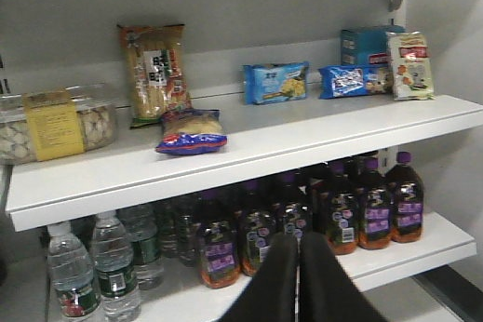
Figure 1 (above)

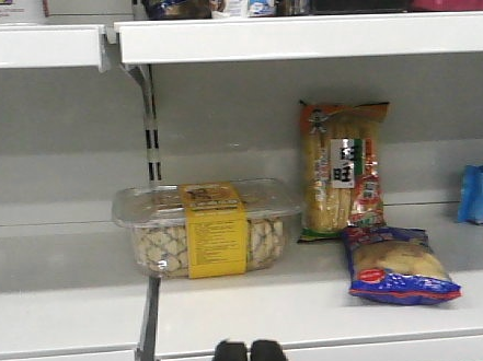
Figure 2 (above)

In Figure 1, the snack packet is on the left.
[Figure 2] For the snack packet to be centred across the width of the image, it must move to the left.
